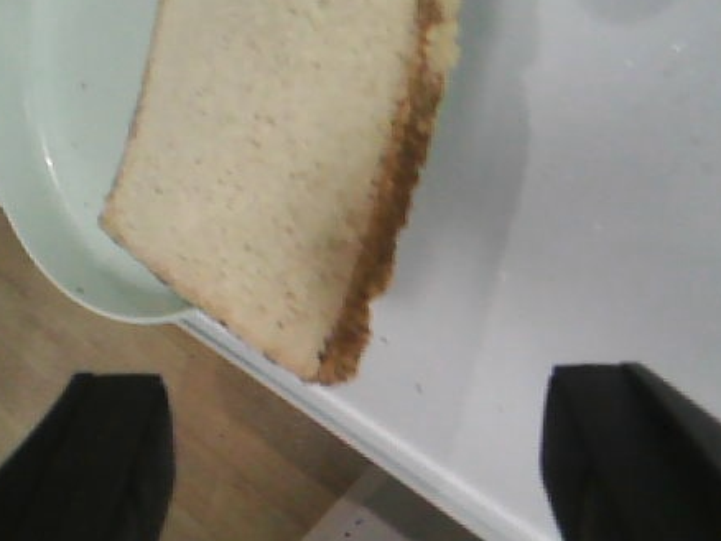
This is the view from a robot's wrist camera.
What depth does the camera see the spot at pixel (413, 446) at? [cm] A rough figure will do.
Close to 22 cm.
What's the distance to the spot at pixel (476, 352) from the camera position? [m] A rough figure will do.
0.21 m.
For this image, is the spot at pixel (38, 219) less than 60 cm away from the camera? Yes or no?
Yes
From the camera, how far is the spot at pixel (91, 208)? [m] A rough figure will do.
About 0.29 m from the camera.
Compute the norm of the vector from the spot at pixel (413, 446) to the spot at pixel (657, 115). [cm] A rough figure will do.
It's about 10 cm.
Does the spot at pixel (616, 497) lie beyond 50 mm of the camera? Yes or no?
Yes
